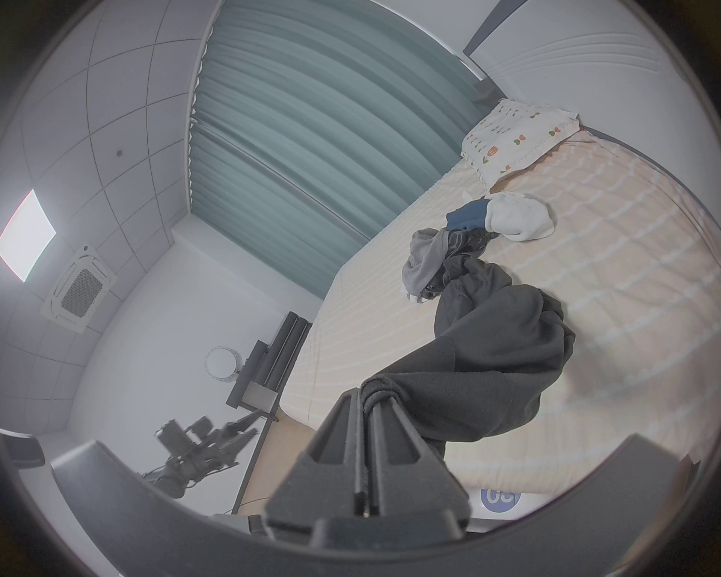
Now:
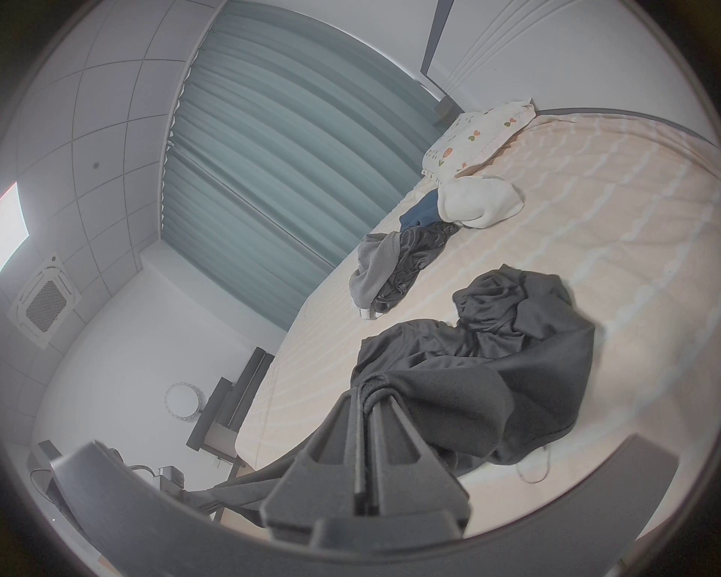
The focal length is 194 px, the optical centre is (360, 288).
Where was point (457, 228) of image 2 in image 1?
[497, 235]
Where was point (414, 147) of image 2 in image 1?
[452, 123]
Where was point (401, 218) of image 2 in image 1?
[448, 215]
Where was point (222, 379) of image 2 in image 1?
[258, 342]
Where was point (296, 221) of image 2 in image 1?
[330, 193]
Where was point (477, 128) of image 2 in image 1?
[522, 132]
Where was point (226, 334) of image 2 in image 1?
[260, 300]
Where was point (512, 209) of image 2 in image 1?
[544, 232]
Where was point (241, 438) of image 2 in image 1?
[287, 396]
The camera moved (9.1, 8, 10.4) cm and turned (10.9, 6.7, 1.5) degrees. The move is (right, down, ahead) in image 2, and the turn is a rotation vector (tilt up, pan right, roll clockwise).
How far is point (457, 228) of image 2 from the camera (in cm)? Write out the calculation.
In image 1: (497, 235)
Lens distortion: too large to triangulate
Estimated depth ~ 43.5 cm
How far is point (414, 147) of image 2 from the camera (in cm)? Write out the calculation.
In image 1: (452, 123)
Lens distortion: too large to triangulate
Estimated depth ~ 122.5 cm
